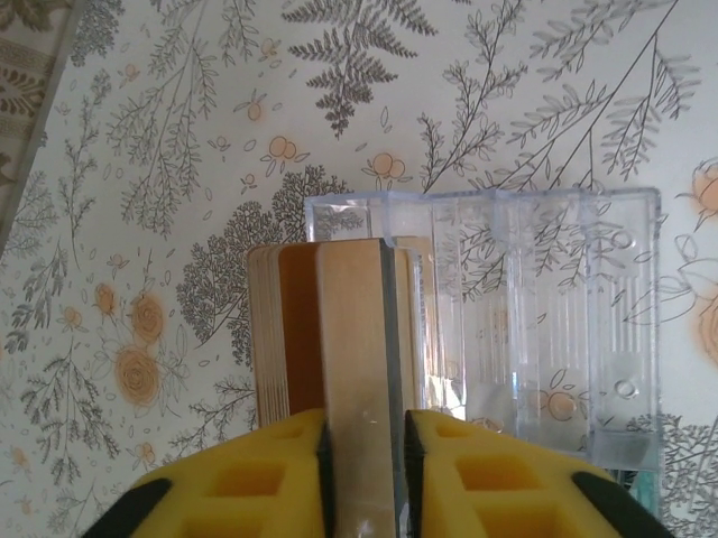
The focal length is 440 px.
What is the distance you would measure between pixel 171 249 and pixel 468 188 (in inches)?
7.09

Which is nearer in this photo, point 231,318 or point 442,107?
point 442,107

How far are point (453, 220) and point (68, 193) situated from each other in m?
0.262

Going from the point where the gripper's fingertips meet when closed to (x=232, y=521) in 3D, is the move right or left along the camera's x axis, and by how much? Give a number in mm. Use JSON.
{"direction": "left", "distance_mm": 19}

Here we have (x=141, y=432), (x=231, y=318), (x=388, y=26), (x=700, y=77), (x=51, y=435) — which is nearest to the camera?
(x=700, y=77)

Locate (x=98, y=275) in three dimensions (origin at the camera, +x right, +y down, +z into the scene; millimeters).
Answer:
(-178, 4, 292)

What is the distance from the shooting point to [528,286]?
0.191m

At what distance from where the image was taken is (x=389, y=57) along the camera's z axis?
0.672ft

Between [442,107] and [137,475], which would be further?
[137,475]

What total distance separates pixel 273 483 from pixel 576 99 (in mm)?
183

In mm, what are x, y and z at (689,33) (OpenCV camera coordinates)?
(122, -88, 162)

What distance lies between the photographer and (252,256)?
4.13 inches

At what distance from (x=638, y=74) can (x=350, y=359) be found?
0.169 meters

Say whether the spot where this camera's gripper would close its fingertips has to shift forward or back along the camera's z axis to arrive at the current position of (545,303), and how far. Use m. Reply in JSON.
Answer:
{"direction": "forward", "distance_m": 0.095}

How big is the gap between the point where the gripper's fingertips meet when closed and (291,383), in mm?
21

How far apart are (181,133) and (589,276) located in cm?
23.0

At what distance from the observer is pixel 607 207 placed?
6.96 inches

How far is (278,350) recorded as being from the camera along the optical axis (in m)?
0.102

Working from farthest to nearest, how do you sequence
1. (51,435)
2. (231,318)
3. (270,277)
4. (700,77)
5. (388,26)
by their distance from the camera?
(51,435)
(231,318)
(388,26)
(700,77)
(270,277)

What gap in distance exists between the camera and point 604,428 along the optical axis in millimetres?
183

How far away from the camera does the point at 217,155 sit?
24.7 centimetres

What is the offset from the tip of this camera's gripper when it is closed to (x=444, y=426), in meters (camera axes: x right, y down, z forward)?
(0.013, -0.005, -0.013)

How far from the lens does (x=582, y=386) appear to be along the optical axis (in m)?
0.186

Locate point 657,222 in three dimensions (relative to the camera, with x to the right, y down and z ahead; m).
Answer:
(0.116, -0.019, 0.171)

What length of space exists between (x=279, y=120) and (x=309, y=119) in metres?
0.017

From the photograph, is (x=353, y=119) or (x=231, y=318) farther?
(x=231, y=318)

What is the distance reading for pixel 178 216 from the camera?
10.28 inches
